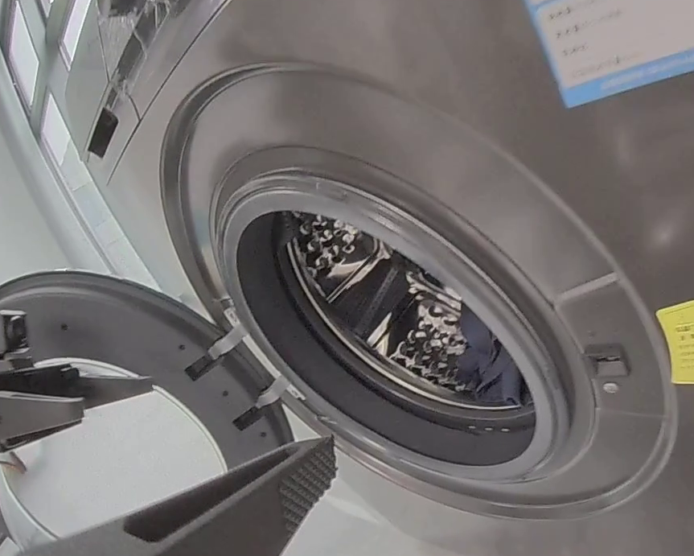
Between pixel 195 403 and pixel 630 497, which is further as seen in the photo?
pixel 195 403

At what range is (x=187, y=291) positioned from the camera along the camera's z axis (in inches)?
19.77

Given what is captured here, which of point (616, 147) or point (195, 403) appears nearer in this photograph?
point (616, 147)

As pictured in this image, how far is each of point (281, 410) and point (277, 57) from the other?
1.294ft

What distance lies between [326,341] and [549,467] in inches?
10.73

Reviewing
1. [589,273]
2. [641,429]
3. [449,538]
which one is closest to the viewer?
[589,273]

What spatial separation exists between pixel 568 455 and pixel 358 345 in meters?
0.290

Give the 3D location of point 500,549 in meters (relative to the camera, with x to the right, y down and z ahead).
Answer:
(0.173, 0.371, 0.487)

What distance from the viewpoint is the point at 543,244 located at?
0.169m

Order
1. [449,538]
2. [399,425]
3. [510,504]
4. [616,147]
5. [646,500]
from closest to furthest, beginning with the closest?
1. [616,147]
2. [646,500]
3. [510,504]
4. [399,425]
5. [449,538]

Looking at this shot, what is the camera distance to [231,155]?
0.949 ft

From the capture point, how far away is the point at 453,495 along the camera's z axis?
42.7 centimetres

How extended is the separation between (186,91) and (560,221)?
0.803 feet

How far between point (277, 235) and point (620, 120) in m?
0.332

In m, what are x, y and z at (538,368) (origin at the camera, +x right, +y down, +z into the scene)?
(0.104, 0.054, 0.219)

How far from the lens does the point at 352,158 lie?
0.217 m

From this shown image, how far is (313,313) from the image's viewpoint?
0.480 meters

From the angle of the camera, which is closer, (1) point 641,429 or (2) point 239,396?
(1) point 641,429

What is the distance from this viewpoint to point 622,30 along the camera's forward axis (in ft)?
0.312

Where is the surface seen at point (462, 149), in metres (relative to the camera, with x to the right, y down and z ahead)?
(0.046, -0.054, 0.165)

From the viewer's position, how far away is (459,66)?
0.141 m

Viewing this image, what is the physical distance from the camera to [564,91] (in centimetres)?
12.0

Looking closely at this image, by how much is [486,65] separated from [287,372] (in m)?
0.392
